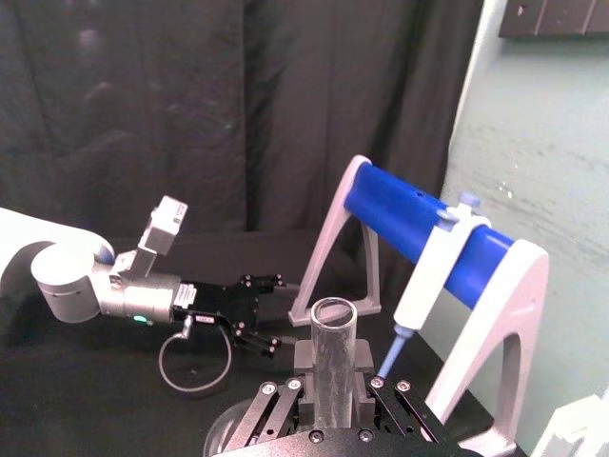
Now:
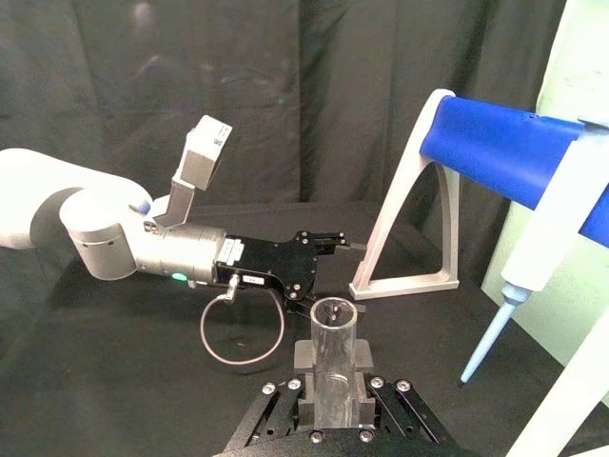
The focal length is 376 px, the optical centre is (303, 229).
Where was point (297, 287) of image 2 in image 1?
[241, 324]
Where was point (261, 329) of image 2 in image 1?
[211, 358]
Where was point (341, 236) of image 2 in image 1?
[278, 278]
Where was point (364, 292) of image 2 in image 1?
[301, 320]
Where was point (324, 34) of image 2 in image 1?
[267, 85]
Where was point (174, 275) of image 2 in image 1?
[135, 317]
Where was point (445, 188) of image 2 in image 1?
[366, 232]
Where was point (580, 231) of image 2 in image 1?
[445, 286]
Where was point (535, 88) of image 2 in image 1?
[446, 135]
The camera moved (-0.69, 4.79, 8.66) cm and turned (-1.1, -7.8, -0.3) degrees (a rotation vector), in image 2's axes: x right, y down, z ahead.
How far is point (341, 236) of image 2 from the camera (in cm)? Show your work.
In image 1: (278, 278)
Lens distortion: small
Without the rotation = (278, 278) rotated by (1.1, 7.8, 0.3) degrees = (329, 271)
Parallax in y = 271 - 236 = 35 px
Pixels from centre = 271 - 229 = 42 px
Depth = (focal length * move down - pixels from centre * move ahead) / parallax = (376 * 4.79 - 42 * 8.66) / 35 = (1801.04 - 363.72) / 35 = 1437.32 / 35 = 41.1 cm
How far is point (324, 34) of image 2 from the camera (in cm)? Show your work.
In image 1: (267, 85)
Lens distortion: small
Without the rotation = (267, 85) rotated by (1.1, 7.8, 0.3) degrees = (319, 77)
Parallax in y = 77 - 34 = 43 px
Pixels from centre = 77 - 229 = -152 px
Depth = (focal length * move down - pixels from centre * move ahead) / parallax = (376 * 4.79 - (-152) * 8.66) / 43 = (1801.04 - (-1316.32)) / 43 = 3117.36 / 43 = 72.5 cm
